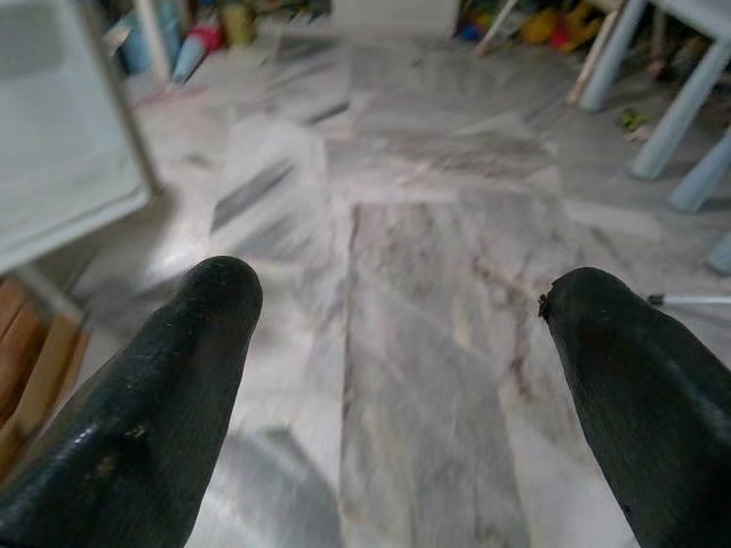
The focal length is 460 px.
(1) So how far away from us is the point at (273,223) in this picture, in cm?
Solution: 121.6 centimeters
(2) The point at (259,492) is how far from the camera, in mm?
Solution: 781 millimeters
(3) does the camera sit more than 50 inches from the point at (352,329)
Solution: No
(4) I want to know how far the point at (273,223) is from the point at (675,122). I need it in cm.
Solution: 116.2 centimeters
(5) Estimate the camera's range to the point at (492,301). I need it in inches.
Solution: 42.1 inches
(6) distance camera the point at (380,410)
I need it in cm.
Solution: 88.6 centimeters
